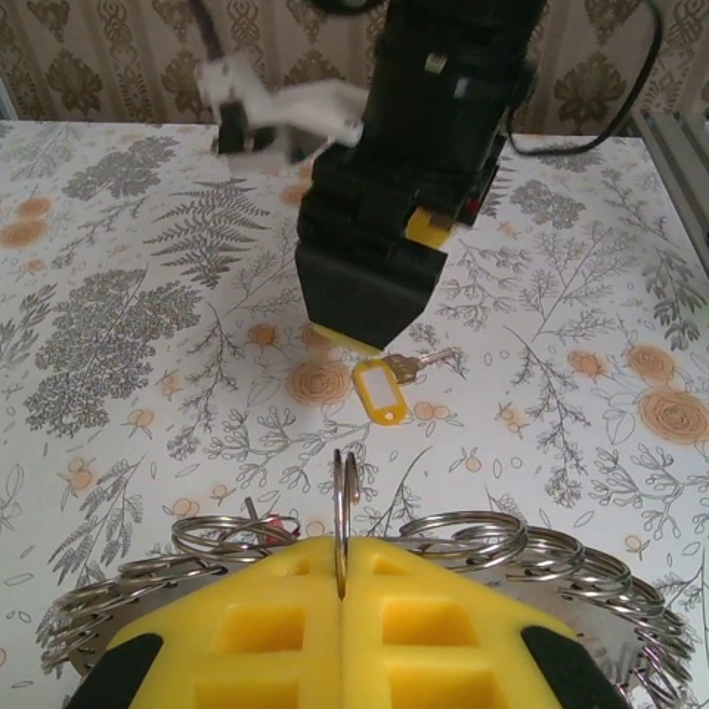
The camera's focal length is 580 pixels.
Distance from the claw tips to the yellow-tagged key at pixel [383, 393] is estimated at two hundred forty-six millimetres.
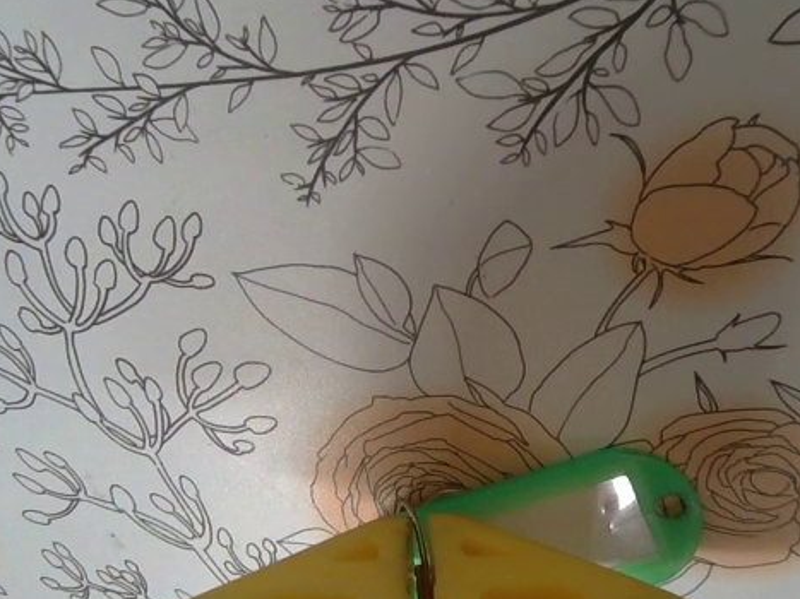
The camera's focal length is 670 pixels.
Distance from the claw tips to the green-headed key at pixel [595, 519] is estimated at twenty-four millimetres.
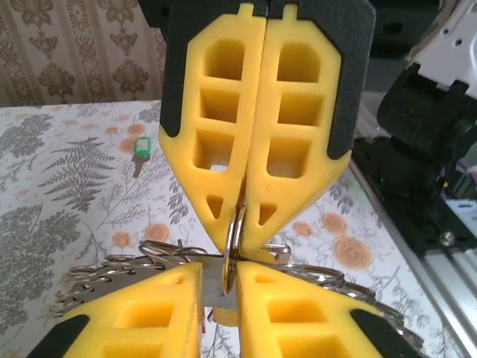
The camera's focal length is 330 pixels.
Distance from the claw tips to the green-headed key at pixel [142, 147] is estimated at four hundred seven millimetres.
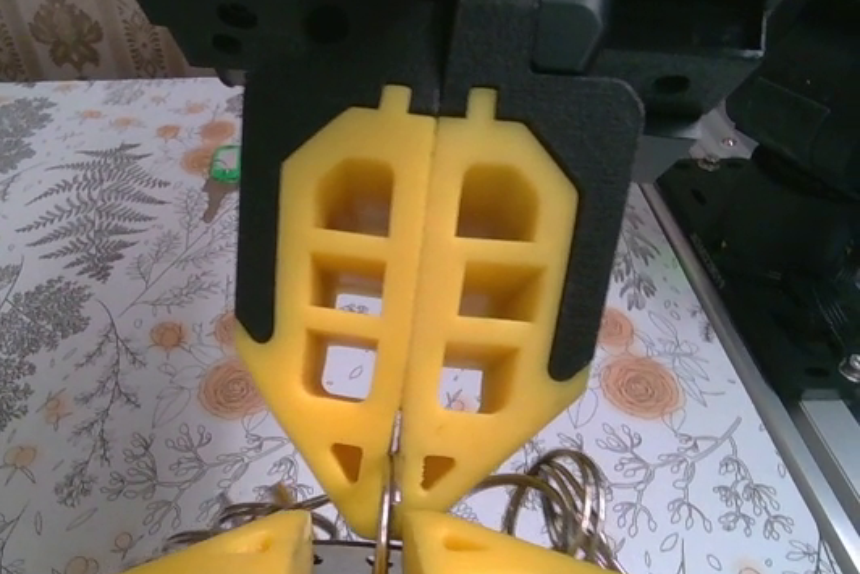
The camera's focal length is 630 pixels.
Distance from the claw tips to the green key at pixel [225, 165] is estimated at four hundred millimetres.
